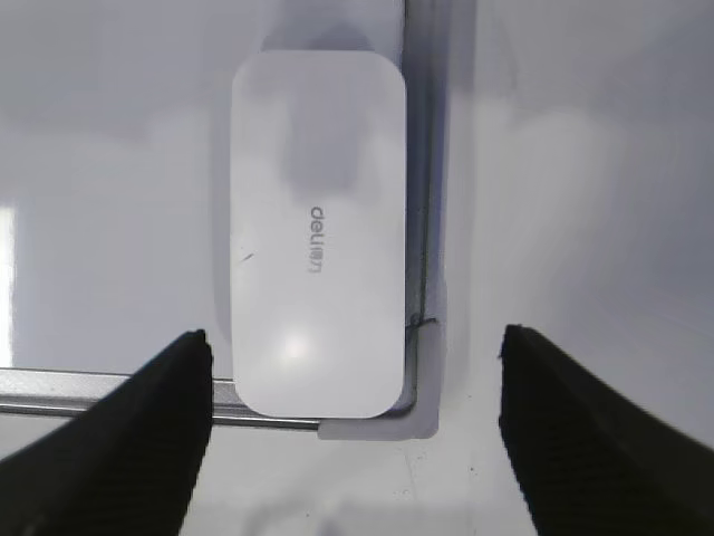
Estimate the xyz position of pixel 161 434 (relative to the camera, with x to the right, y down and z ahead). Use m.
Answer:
(-0.032, 0.030, 0.089)

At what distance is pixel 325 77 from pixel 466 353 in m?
0.13

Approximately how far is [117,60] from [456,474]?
0.723ft

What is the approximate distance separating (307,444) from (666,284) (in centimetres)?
16.6

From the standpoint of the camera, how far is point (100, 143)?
0.724 ft

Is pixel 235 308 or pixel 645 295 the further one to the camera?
pixel 645 295

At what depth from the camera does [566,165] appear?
228mm

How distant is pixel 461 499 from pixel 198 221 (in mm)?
162

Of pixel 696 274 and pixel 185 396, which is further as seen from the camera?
pixel 696 274

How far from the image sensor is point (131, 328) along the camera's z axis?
225mm

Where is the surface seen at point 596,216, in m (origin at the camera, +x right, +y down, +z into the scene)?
(0.098, -0.013, 0.229)

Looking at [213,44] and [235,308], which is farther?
[213,44]

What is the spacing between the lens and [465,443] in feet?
0.77

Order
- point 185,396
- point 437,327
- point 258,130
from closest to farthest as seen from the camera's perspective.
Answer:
point 185,396, point 258,130, point 437,327

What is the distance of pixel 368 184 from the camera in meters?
0.19

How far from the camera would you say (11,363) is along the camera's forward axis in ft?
0.74

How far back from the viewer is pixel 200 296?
0.22 metres

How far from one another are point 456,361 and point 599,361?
0.06 meters

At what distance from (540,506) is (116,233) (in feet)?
0.62

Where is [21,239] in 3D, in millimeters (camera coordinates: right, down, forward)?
(-136, -3, 223)

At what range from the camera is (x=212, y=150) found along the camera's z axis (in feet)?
0.72

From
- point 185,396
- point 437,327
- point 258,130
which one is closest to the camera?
point 185,396

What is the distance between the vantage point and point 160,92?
21.9cm
